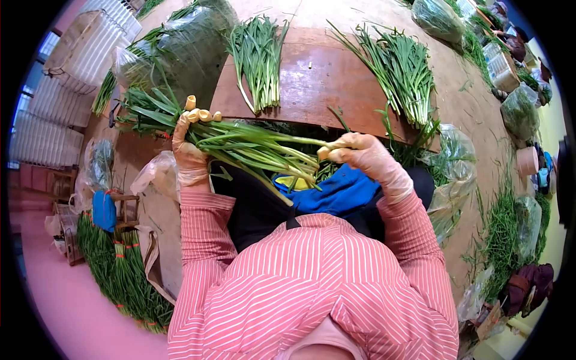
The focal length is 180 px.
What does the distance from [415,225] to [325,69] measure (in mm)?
507

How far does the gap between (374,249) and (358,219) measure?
8.88 inches

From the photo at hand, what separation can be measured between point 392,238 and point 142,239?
1317mm

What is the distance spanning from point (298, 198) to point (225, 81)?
453 mm

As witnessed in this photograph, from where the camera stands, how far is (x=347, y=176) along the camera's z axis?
524 millimetres

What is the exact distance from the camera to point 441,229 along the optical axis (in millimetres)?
579

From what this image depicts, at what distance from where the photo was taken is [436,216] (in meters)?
0.589

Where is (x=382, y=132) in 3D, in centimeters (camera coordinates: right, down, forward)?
(27.3, -14.9, 48.3)

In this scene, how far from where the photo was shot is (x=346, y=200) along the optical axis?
0.514 m

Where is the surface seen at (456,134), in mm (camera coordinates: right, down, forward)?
(747, -217, 549)

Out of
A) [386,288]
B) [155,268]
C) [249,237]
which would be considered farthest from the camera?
[155,268]

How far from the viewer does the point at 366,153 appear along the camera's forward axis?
284 mm

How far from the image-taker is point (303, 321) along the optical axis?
0.474 ft

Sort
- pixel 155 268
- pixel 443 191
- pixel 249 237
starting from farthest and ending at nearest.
pixel 155 268, pixel 443 191, pixel 249 237

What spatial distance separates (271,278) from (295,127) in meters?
0.584

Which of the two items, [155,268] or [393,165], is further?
[155,268]

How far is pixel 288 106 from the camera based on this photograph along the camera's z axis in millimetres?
505

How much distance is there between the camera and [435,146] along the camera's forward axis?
46.2 centimetres

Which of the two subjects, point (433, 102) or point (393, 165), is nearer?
point (393, 165)

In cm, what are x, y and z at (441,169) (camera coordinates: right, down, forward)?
(64.6, -5.6, 59.0)

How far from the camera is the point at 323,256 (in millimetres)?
220

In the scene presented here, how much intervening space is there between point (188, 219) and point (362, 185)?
1.503ft
